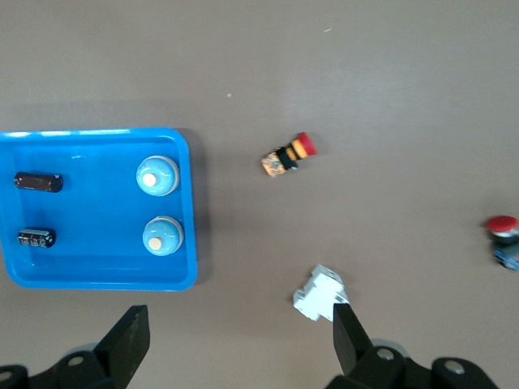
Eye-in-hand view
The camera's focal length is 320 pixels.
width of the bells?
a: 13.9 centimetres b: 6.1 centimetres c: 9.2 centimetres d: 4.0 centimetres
b
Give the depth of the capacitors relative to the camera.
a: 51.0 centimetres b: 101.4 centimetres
a
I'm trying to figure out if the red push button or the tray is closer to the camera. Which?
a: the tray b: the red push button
b
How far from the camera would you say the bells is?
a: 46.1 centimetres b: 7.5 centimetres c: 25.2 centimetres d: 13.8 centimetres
a
